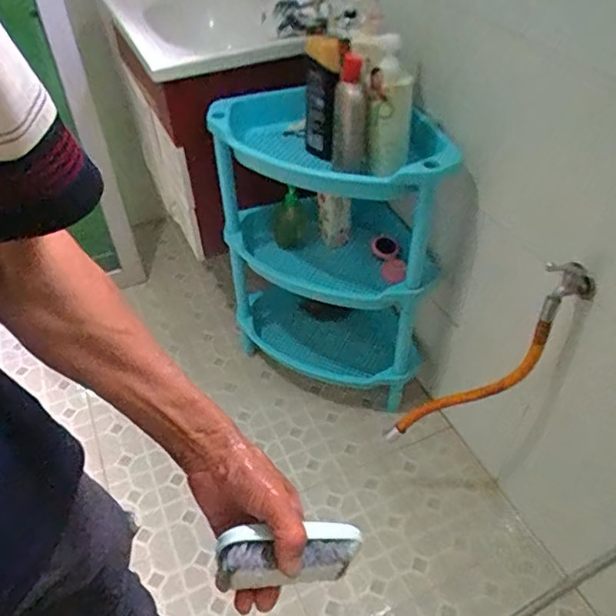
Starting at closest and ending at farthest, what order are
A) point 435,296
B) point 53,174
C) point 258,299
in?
point 53,174 < point 435,296 < point 258,299

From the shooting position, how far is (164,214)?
1943 millimetres

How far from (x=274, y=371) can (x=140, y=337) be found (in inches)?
43.87

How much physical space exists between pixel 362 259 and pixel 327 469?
51.9cm

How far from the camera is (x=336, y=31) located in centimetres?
102.5

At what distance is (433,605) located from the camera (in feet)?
3.70

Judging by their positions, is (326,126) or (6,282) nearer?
(6,282)

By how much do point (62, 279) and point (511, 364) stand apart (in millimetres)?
958

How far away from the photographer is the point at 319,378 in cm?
143.6

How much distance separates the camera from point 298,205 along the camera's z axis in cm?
131.5

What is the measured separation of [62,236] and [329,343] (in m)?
1.05

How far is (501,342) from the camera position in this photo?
114.8 centimetres

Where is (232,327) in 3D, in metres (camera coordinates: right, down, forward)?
(-0.233, 0.060, 1.728)

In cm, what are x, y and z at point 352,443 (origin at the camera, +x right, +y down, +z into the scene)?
(11.4, 34.3, 141.7)

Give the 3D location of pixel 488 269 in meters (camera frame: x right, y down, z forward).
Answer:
(0.353, -0.074, 1.095)

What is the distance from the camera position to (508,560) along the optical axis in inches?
46.48

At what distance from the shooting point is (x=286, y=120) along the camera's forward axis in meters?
1.11

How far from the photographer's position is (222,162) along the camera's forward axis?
45.17 inches

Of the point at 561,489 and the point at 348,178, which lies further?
the point at 561,489

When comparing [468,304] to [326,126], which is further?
[468,304]

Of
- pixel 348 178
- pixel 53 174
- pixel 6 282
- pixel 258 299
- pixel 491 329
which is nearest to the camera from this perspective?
pixel 53 174

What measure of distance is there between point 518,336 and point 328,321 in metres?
0.49

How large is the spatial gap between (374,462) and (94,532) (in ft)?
3.03
